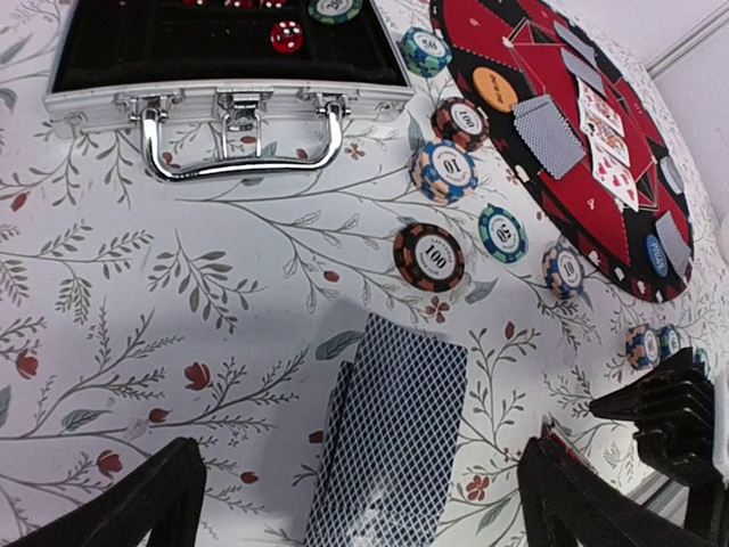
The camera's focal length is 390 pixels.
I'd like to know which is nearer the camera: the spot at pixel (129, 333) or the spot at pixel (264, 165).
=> The spot at pixel (129, 333).
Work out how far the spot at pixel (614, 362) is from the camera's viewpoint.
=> 260 mm.
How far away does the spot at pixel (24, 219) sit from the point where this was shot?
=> 138 mm.
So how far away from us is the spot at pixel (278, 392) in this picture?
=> 164 mm.
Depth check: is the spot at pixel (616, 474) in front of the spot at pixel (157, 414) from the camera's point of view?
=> No.
